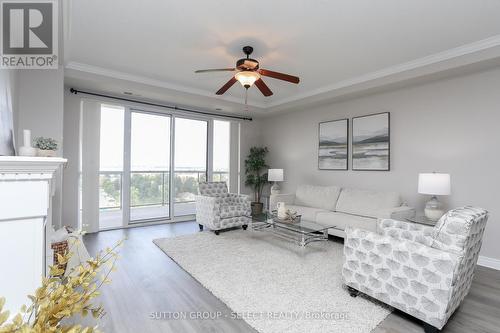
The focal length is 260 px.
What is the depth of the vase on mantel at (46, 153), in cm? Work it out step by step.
Edge pixels: (36, 152), (56, 154)
Real span ≈ 18.0 cm
Span in the image = sqrt((56 - 36)^2 + (154 - 152)^2) = 20 px
Distance = focal length * real span / span in the image = 260 * 18.0 / 20 = 234.0 cm
